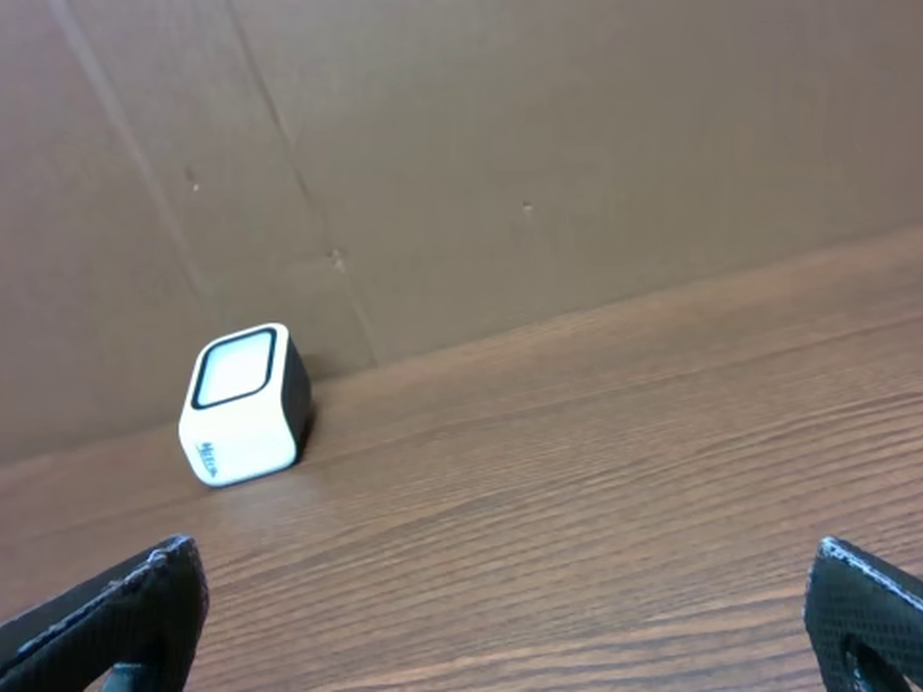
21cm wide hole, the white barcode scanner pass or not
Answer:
yes
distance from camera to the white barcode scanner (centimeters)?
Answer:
50.4cm
